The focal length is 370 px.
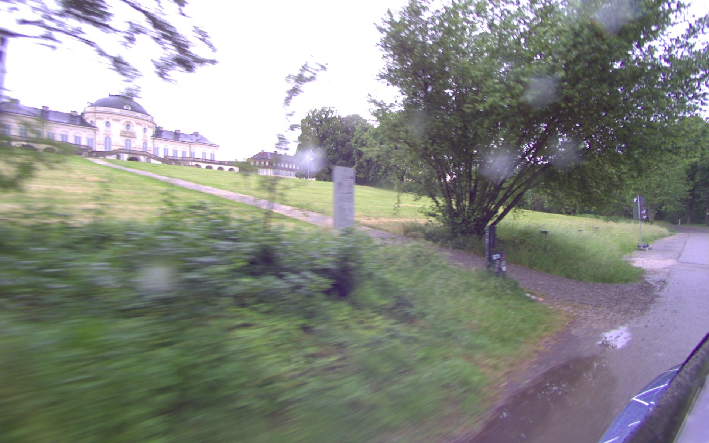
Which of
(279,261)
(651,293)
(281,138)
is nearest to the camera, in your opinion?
(279,261)

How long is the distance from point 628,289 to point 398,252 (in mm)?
4913

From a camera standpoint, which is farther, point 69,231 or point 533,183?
point 533,183

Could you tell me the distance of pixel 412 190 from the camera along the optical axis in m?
12.8

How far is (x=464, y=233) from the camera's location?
35.8 ft

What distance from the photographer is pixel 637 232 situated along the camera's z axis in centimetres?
2247

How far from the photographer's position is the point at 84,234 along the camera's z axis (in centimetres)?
484

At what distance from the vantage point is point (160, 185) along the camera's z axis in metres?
18.2

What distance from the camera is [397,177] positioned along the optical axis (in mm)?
12798

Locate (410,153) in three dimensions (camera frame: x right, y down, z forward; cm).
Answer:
(180, -184, 1091)

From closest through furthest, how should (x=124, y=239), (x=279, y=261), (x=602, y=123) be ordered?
1. (x=124, y=239)
2. (x=279, y=261)
3. (x=602, y=123)

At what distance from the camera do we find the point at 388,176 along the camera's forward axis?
1286 cm

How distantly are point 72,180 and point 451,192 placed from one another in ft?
51.9

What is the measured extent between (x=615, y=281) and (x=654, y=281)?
106cm

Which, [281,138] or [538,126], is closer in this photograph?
[281,138]

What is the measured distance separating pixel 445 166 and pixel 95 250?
9627 millimetres

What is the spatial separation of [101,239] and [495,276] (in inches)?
250

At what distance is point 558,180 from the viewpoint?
400 inches

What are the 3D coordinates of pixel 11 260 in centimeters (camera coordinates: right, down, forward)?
(-343, 42, 371)

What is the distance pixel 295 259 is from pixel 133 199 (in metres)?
10.1

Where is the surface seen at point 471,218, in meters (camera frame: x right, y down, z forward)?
(3.63, 0.04, 10.94)

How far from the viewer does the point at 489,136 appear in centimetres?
939

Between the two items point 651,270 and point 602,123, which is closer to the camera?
point 602,123
